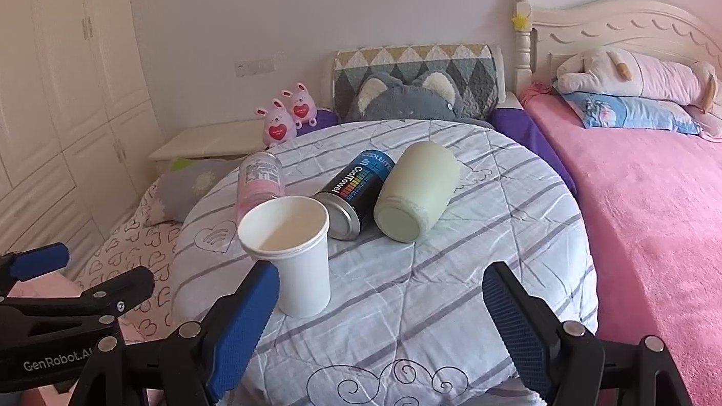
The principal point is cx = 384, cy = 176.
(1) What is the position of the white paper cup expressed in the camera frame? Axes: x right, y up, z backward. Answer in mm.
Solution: -79, -39, -253
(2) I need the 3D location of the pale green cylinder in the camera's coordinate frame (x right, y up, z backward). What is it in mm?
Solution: 39, -6, -318
